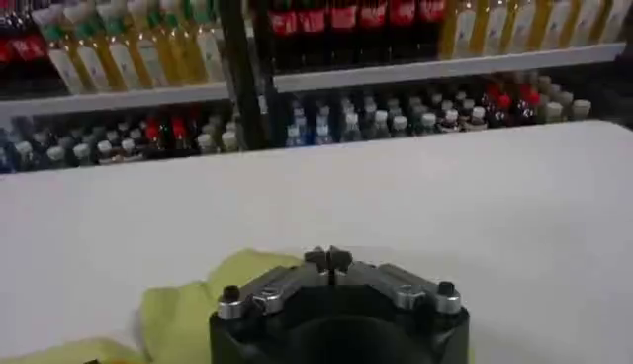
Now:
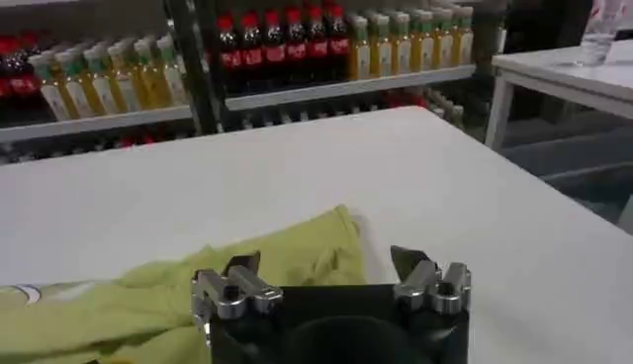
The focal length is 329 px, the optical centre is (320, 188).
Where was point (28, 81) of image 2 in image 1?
[32, 44]
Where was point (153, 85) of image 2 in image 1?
[184, 54]
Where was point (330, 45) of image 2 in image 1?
[420, 9]
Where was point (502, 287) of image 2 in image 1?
out of view
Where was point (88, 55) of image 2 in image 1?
[104, 12]
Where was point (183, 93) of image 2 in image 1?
[220, 66]
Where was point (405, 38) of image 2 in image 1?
[528, 0]
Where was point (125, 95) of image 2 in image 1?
[148, 66]
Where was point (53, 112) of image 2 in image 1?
[65, 83]
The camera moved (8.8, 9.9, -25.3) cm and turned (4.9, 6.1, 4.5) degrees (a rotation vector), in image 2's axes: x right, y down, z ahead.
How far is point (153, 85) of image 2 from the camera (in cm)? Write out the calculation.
In image 1: (184, 54)
Lens distortion: small
With the camera's turn undone = (184, 54) rotated by (-4.9, -6.1, -4.5) degrees = (136, 92)
Shift in x = 136 - 153 = -17 px
Pixels from centre = 136 - 320 = -184 px
Depth = (focal length · move right - pixels from centre · move ahead) / shift = (329 · 8.8 - (-184) · (-25.3)) / (-17) = (2895.2 - 4655.2) / (-17) = -1760 / (-17) = 103.5 cm
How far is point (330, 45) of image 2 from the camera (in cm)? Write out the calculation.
In image 1: (420, 9)
Lens distortion: small
With the camera's turn undone = (420, 9) rotated by (-4.9, -6.1, -4.5) degrees = (367, 42)
Shift in x = 367 - 330 = 37 px
Pixels from centre = 367 - 320 = 47 px
Depth = (focal length · move right - pixels from centre · move ahead) / shift = (329 · 8.8 - 47 · (-25.3)) / 37 = (2895.2 - (-1189.1)) / 37 = 4084.3 / 37 = 110.4 cm
